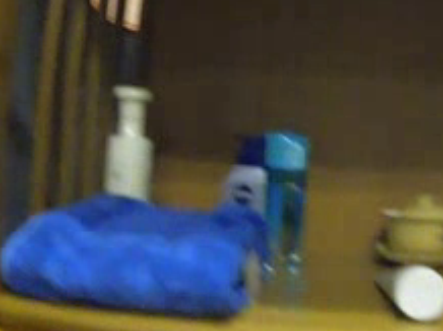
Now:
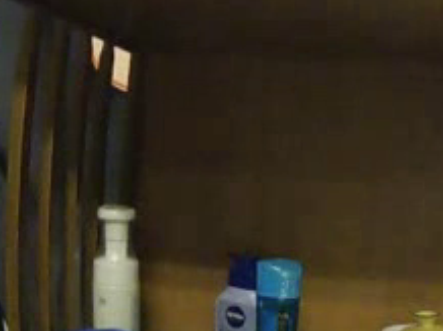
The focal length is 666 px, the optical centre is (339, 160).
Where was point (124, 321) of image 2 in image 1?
[138, 192]
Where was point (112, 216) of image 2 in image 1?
[129, 94]
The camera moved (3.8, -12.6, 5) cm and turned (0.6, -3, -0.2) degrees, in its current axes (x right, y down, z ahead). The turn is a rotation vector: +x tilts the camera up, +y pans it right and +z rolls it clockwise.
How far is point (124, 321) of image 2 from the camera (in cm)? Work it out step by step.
Same point in image 1: (138, 192)
Lens distortion: too large to triangulate
Estimated depth ≈ 59.5 cm
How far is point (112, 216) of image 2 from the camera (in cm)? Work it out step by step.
Same point in image 1: (129, 94)
Lens distortion: too large to triangulate
Estimated depth ≈ 59.5 cm
